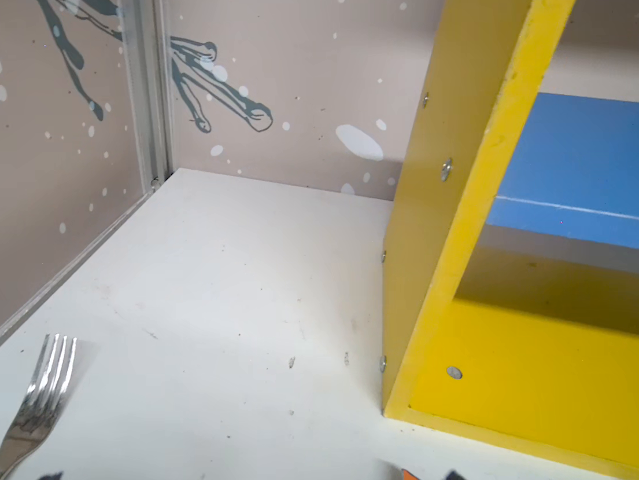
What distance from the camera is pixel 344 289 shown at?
34.1cm

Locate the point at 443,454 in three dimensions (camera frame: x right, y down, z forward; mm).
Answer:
(69, 116, 233)

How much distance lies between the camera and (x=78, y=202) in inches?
15.29

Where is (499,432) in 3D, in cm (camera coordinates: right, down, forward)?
(10.1, 10.5, 24.1)

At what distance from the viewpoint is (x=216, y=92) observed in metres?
0.503

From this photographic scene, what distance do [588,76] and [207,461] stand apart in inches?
20.05

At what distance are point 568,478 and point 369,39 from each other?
41.2 centimetres

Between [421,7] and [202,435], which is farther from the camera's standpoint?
[421,7]

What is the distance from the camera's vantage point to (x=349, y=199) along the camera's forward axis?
48.7 cm

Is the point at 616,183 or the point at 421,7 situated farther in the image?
the point at 421,7

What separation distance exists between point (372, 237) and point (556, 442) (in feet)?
0.730

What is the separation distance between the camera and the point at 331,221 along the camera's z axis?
43.6 cm

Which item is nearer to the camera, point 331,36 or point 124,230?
point 124,230

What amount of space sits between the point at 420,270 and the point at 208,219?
0.834 ft

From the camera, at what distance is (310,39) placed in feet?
1.538

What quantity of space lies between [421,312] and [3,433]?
0.240 metres

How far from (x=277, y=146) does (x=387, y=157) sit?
142mm

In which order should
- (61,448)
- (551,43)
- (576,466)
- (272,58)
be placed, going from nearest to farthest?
(551,43), (61,448), (576,466), (272,58)

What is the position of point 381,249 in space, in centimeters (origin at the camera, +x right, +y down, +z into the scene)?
(5.7, 1.0, 40.1)

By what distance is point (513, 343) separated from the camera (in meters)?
0.303

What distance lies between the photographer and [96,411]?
0.211 m

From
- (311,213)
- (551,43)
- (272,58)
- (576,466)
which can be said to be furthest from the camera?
(272,58)

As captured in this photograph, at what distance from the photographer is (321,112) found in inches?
19.85
